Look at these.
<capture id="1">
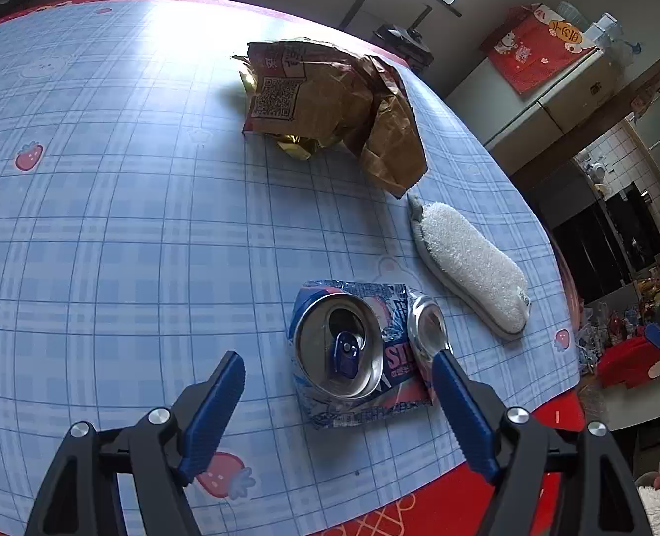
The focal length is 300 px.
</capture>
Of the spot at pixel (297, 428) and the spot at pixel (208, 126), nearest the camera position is the spot at pixel (297, 428).
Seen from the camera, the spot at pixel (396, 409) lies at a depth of 161 mm.
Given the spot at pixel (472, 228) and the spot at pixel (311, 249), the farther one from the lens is the spot at pixel (472, 228).
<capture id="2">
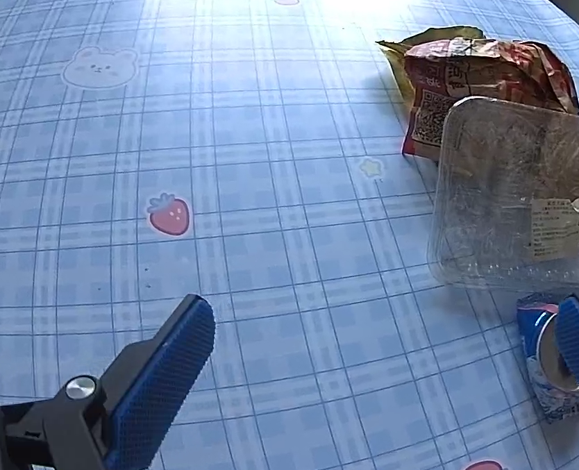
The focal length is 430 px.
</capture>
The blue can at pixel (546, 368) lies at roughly 191 mm from the camera.
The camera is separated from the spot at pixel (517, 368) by 222 mm.
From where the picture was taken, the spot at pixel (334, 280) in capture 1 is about 187 mm away.
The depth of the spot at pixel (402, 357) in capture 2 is 222 mm.
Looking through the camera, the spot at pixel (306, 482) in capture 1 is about 125 mm away.
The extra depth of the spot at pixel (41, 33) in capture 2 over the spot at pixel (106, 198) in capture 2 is 64 mm.
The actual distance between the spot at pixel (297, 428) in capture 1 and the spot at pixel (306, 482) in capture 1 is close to 30 mm.
